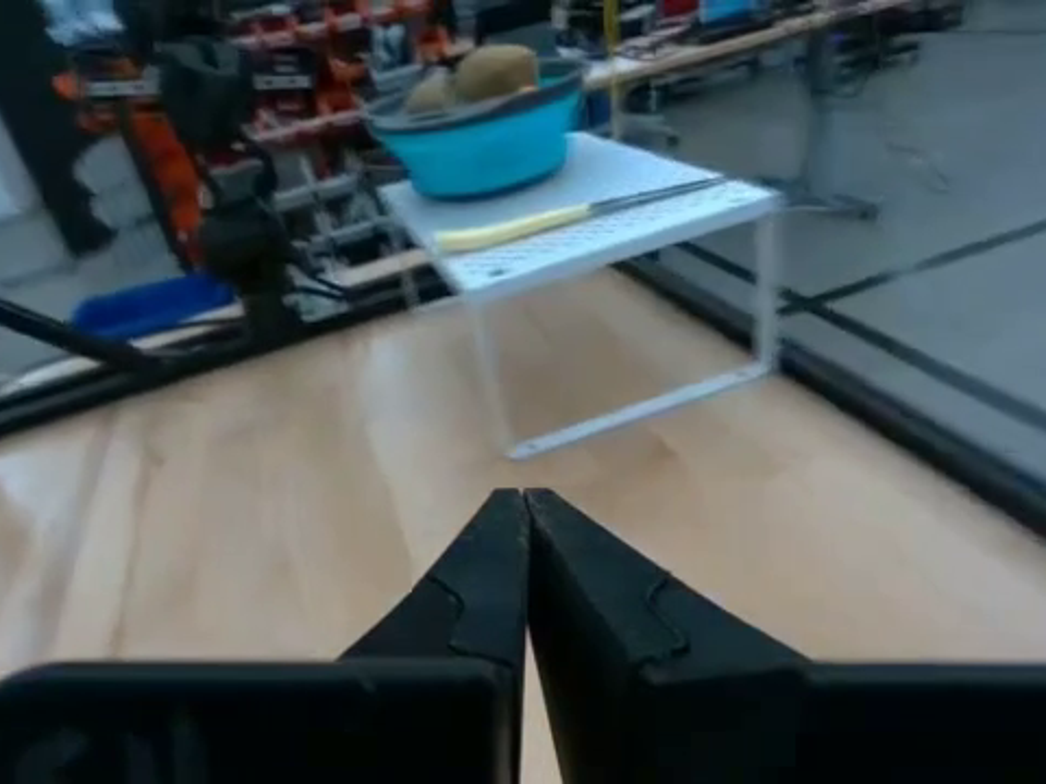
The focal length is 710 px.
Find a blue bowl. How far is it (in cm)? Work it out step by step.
Location: (482, 149)
Endpoints: (396, 156), (576, 113)
Size in the image = sqrt((576 - 396)^2 + (156 - 113)^2) = 185 px
Physical size: about 14.8 cm
Distance = focal length * physical size / size in the image = 710 * 14.8 / 185 = 56.8 cm
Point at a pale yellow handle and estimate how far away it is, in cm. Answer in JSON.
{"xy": [463, 240], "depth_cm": 48.3}
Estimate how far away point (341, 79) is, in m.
2.21
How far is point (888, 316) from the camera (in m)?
2.15
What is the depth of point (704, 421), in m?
0.50
